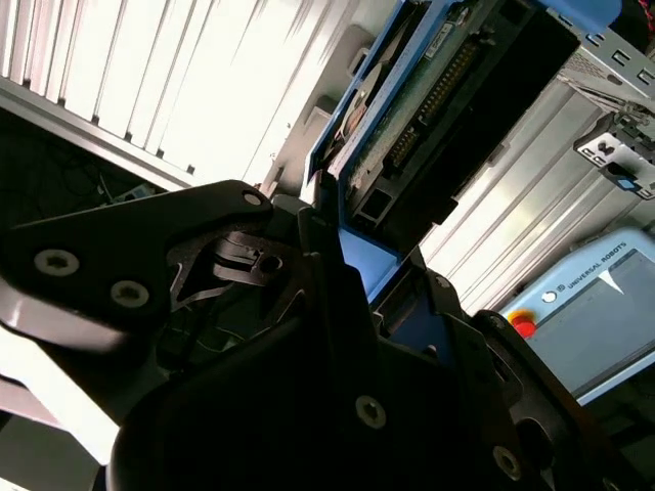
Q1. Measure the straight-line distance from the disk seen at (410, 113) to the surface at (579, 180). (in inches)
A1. Close to 17.1 in.

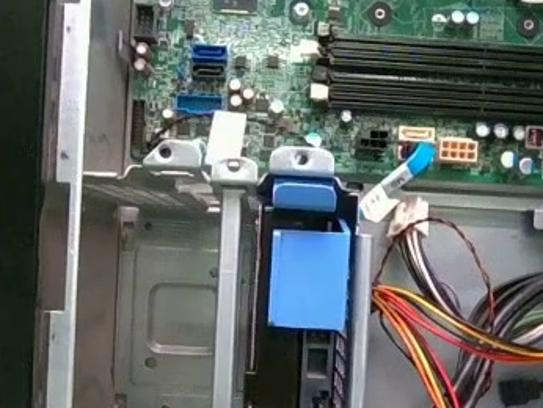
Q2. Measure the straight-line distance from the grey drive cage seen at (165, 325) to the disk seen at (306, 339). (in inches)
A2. Close to 6.5 in.

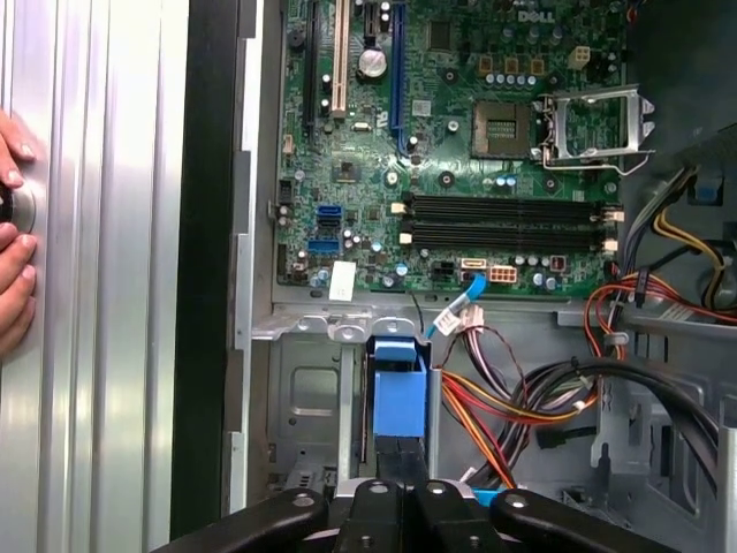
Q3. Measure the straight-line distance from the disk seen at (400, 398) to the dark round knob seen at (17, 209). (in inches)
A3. Close to 13.2 in.

